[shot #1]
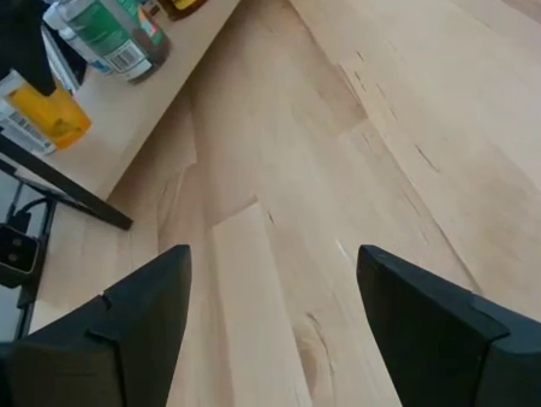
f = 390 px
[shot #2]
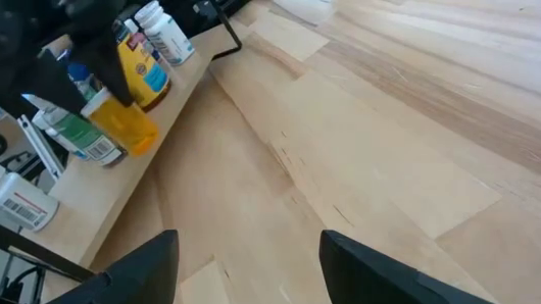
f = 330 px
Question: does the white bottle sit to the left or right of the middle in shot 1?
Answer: left

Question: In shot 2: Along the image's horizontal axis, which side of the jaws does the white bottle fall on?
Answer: left

